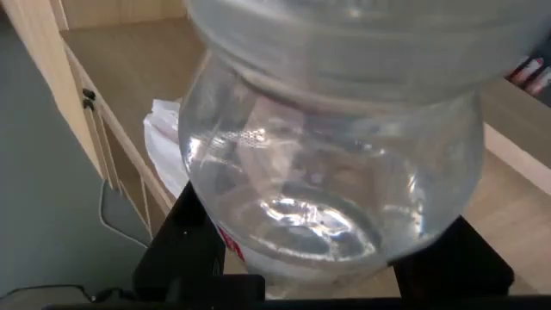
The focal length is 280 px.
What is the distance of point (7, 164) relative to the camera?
1061 mm

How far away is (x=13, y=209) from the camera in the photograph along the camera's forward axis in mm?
973

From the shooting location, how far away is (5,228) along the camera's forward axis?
933mm

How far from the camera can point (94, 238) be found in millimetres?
985

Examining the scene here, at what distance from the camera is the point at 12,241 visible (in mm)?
916

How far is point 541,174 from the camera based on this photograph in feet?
0.98

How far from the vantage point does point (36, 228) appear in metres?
0.96

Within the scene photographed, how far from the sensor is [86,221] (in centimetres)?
101.1

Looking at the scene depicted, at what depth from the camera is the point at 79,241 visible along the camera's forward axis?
38.08 inches
